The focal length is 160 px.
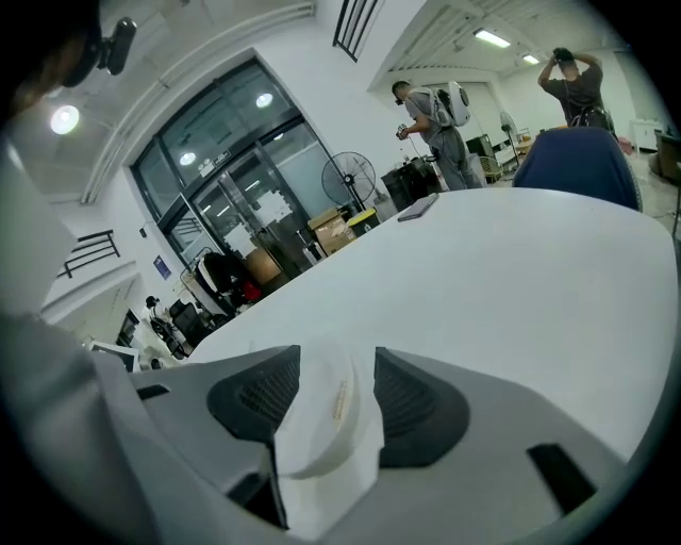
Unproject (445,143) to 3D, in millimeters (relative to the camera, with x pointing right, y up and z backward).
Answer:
(968, 1145, -1081)

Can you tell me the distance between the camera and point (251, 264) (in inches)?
112.22

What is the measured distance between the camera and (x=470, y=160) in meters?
2.007

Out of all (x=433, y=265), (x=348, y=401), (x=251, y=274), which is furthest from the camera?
(x=251, y=274)

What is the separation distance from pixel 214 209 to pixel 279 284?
1.900 metres

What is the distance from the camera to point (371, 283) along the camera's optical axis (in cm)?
26.4

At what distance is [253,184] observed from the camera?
240.6 cm

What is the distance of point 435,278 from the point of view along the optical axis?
0.620 feet

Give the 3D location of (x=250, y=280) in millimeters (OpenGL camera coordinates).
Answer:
(-1703, -231, -2847)

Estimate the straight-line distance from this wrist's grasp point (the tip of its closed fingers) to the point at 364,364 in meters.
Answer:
0.072

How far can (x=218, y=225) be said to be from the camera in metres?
2.494

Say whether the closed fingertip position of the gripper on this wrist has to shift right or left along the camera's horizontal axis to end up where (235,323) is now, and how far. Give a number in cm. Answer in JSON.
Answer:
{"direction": "left", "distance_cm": 37.3}

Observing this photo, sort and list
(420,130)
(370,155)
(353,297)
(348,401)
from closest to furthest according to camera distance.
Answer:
(348,401)
(353,297)
(420,130)
(370,155)

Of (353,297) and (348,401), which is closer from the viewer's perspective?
(348,401)

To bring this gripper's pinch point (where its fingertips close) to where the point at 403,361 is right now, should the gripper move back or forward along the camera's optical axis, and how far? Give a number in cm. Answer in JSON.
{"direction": "back", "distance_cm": 4.7}

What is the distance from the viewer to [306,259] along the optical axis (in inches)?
118.66

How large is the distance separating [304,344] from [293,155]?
3106 mm

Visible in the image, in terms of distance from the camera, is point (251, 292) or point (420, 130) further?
point (251, 292)

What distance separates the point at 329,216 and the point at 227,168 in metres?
2.062

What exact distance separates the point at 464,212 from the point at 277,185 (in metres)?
2.903

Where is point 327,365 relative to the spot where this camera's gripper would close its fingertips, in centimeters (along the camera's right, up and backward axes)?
(-0.7, -6.3, -6.8)

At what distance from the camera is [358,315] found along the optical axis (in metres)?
0.218

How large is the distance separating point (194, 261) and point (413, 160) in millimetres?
3897

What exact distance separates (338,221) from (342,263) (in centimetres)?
210.7

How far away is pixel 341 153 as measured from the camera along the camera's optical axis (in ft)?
6.849

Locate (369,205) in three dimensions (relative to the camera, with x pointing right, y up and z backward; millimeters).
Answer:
(507, 1040, -2542)
